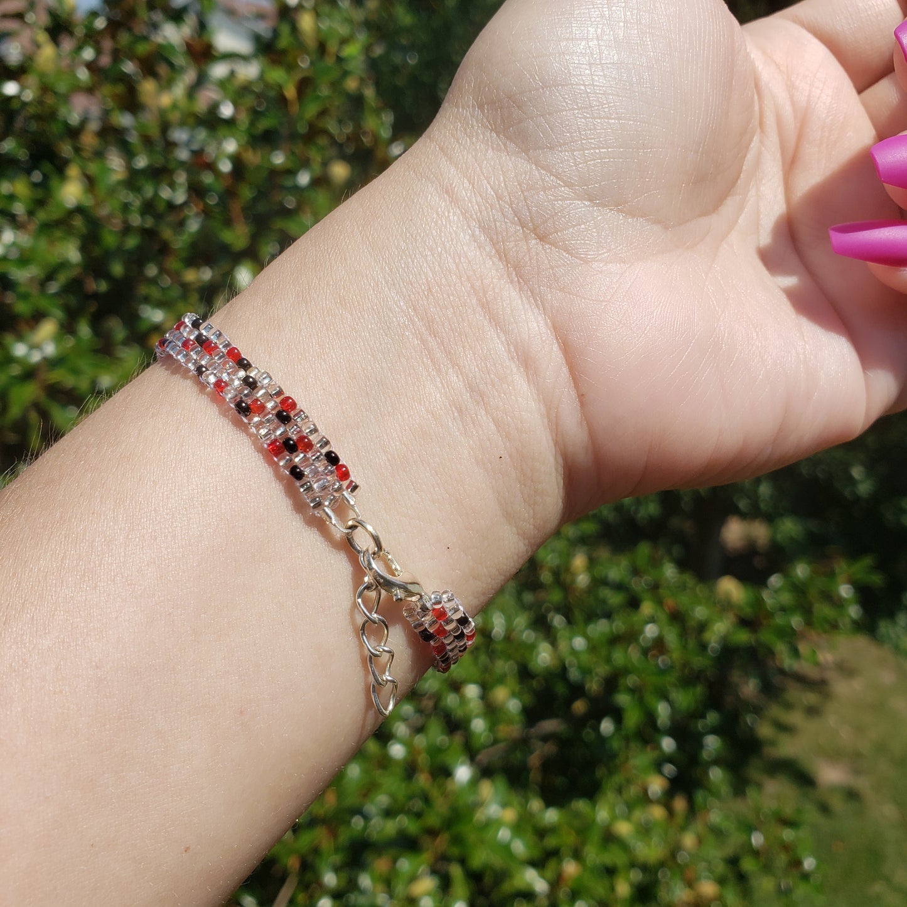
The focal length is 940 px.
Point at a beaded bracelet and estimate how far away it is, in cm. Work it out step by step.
Position in the image: (324, 497)
Opposite edges: (191, 312), (446, 671)
Span in the image = √((446 - 191)² + (671 - 312)²) = 440 px
Actual span ≈ 5.8 cm
Depth = focal length · actual span / span in the image = 940 · 5.8 / 440 = 12.4 cm
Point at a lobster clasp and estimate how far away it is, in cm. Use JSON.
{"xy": [391, 578], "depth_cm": 12.4}
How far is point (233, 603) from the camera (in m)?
0.120
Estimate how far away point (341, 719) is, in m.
0.125
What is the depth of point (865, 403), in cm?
15.3
